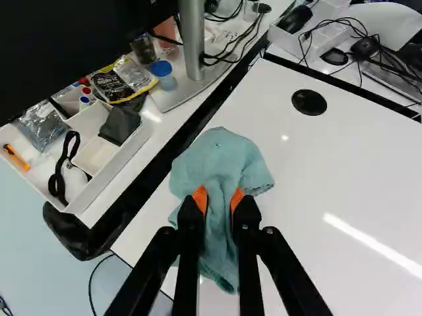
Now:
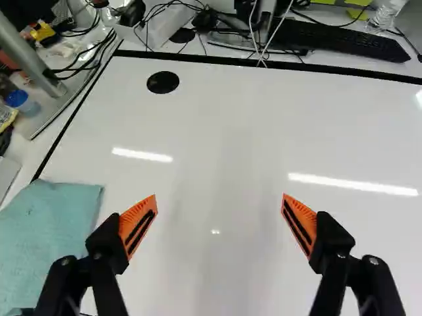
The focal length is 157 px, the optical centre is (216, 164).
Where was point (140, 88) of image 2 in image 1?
[284, 101]
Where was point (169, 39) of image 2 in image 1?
[320, 56]
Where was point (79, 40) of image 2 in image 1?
[218, 27]
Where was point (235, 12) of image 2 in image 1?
[396, 50]
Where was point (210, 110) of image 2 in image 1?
[361, 155]
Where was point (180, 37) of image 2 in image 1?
[331, 57]
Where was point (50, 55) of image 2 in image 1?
hidden
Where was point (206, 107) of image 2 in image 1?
[357, 149]
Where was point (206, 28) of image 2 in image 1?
[364, 57]
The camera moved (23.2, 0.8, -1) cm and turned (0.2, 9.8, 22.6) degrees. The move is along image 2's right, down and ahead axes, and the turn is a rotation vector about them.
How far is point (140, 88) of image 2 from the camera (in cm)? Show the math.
In image 1: (284, 101)
Lens distortion: small
Corrected for the turn = (284, 101) rotated by (-0.2, -9.8, -22.6) degrees = (227, 89)
Shift in x = 227 - 140 = 87 px
Pixels from centre = 227 - 216 = 11 px
Depth = (focal length · move right - pixels from centre · move ahead) / shift = (157 · 23.2 - 11 · (-1)) / 87 = (3642.4 - (-11)) / 87 = 3653.4 / 87 = 42.0 cm
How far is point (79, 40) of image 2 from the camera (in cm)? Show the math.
In image 1: (218, 27)
Lens distortion: too large to triangulate
Estimated depth ≈ 58.1 cm
